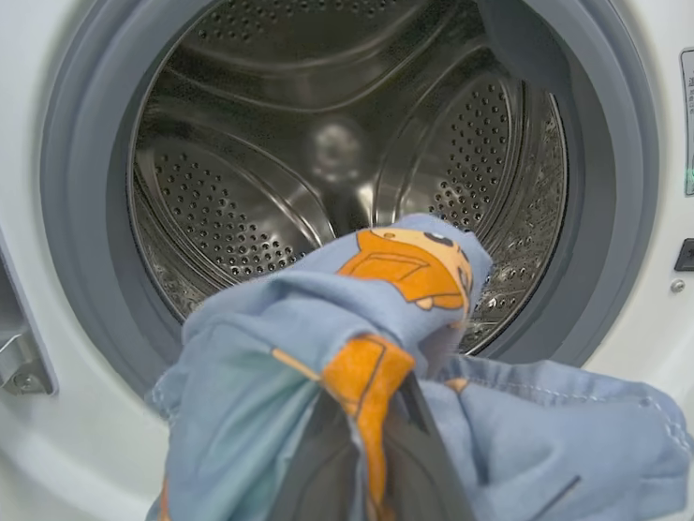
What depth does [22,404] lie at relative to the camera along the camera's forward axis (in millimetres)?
273

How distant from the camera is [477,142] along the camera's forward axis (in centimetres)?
55.3

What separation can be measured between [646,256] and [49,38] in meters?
0.32

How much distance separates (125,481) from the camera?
0.31m

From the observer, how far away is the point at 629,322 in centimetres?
29.0

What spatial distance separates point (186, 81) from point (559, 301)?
1.350ft

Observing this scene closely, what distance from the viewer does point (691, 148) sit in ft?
0.79

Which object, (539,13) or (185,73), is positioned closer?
(539,13)

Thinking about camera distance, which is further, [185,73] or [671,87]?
[185,73]

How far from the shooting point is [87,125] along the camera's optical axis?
20.7cm

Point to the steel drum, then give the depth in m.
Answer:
[310,122], 0.507 m

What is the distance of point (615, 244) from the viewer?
261mm

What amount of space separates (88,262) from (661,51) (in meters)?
0.30

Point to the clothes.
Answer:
(310, 328)

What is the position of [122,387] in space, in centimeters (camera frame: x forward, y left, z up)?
(27.8, 13.2, -7.5)

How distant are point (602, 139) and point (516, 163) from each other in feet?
1.11

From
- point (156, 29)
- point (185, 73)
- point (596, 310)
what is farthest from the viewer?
point (185, 73)

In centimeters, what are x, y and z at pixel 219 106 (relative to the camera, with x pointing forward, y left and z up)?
(49.2, 13.1, 15.8)

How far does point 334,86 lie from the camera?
0.49 m
